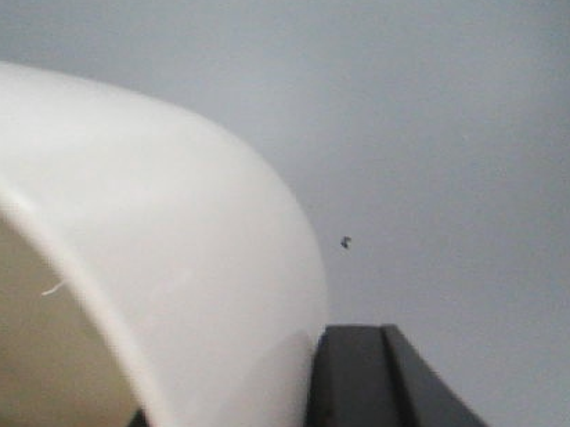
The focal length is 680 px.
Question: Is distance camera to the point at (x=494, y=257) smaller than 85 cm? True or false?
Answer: False.

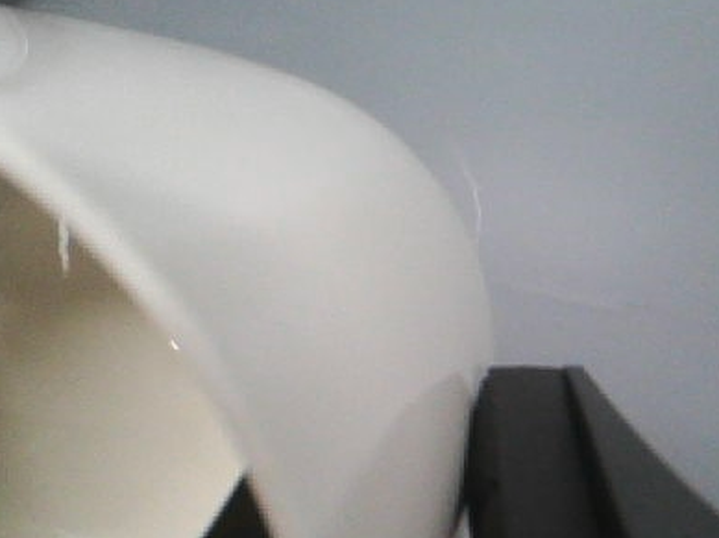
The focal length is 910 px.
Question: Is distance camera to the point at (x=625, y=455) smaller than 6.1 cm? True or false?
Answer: False.

